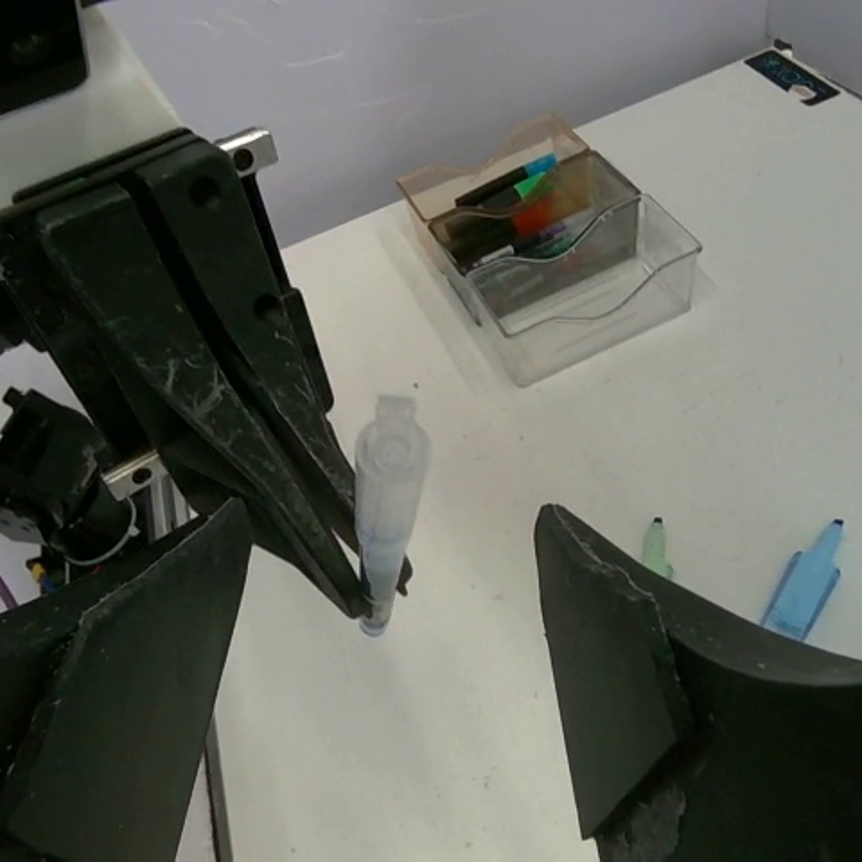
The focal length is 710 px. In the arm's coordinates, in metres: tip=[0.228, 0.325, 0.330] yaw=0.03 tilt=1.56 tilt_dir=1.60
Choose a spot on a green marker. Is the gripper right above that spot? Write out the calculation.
Green marker: pixel (654, 539)
Where the gripper would land: (535, 813)
Error right in the picture ≈ 0.093 m
Error up in the picture ≈ 0.155 m
Picture right, in the arm's axes = (cos(yaw), sin(yaw)) = (cos(0.03), sin(0.03)) = (1.000, 0.030)
Picture up, in the arm's axes = (-sin(yaw), cos(yaw)) = (-0.030, 1.000)
Move = error right × picture right + error up × picture up = 0.093 × (1.000, 0.030) + 0.155 × (-0.030, 1.000) = (0.088, 0.158) m
Target = tip + move = (0.228, 0.325) + (0.088, 0.158) = (0.316, 0.483) m
Length of the move = √(0.088² + 0.158²) = 0.181 m
Lined up (within 0.02 m)? 0.181 ≥ 0.02, so no
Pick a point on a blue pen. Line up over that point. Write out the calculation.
Blue pen: pixel (805, 588)
Where the gripper would land: (535, 813)
Error right in the picture ≈ 0.168 m
Error up in the picture ≈ 0.107 m
Picture right, in the arm's axes = (cos(yaw), sin(yaw)) = (cos(0.03), sin(0.03)) = (1.000, 0.030)
Picture up, in the arm's axes = (-sin(yaw), cos(yaw)) = (-0.030, 1.000)
Move = error right × picture right + error up × picture up = 0.168 × (1.000, 0.030) + 0.107 × (-0.030, 1.000) = (0.165, 0.112) m
Target = tip + move = (0.228, 0.325) + (0.165, 0.112) = (0.393, 0.437) m
Length of the move = √(0.165² + 0.112²) = 0.199 m
Lined up before the move (within 0.02 m)? 0.199 ≥ 0.02, so no
